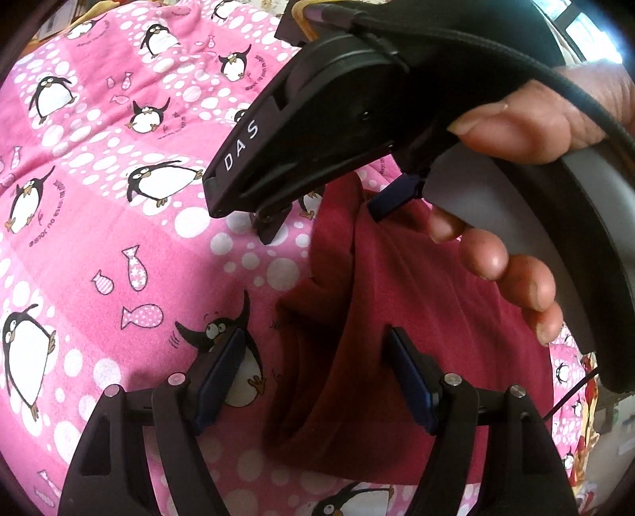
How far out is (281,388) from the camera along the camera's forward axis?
103 mm

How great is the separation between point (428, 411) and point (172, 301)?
4.59 inches

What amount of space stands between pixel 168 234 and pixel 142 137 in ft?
0.41

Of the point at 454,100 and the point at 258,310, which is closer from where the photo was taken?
the point at 454,100

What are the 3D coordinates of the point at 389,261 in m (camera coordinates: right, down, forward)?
(0.043, -0.003, 0.143)

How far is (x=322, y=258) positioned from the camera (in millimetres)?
133

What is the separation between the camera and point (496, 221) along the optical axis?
0.06m

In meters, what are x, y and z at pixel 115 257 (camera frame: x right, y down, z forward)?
(-0.104, -0.005, 0.094)

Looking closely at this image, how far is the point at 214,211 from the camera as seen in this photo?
0.300ft

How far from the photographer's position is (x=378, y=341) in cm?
10.6

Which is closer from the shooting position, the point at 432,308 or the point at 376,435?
the point at 376,435

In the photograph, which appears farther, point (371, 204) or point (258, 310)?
point (371, 204)

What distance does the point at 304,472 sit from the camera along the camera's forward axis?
0.08 meters

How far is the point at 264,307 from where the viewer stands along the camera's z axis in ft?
0.41

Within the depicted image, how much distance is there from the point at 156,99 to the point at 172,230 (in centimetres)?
17.9

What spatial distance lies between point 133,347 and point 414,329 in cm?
14.3

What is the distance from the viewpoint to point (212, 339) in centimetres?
10.3

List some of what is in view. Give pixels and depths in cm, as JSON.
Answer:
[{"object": "dark red garment", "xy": [417, 317], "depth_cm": 13.3}, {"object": "pink penguin blanket", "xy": [118, 222], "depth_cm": 10.3}]
